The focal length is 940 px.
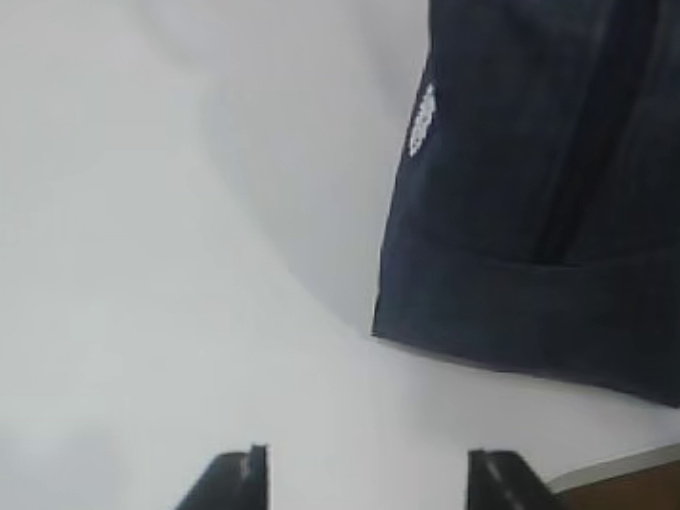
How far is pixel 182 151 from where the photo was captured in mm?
454

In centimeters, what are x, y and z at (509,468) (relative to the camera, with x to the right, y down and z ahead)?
(2.0, 2.5, 10.9)

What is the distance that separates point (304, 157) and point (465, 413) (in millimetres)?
152

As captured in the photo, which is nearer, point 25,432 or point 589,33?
point 589,33

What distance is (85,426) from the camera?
0.368 m

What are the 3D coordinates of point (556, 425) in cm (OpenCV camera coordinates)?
(8.3, 6.5, 35.9)

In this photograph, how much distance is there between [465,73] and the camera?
25.6 cm

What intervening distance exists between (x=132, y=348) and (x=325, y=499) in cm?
10.4

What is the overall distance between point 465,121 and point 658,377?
0.141 meters

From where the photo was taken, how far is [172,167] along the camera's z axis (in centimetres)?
44.8

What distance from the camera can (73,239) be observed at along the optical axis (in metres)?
0.423

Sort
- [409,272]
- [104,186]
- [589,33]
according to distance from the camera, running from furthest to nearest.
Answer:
[104,186] > [409,272] > [589,33]

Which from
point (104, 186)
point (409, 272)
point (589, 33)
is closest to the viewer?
point (589, 33)

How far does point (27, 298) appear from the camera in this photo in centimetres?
40.5

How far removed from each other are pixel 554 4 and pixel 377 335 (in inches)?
7.01

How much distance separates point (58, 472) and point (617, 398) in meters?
0.216

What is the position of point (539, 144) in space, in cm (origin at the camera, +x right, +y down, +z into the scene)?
(5.5, -3.1, 26.1)

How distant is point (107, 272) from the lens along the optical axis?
41.2 centimetres

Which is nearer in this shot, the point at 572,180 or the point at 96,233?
the point at 572,180

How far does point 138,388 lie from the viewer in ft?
1.236

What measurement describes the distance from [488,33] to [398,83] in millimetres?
232

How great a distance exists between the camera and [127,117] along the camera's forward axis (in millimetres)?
469
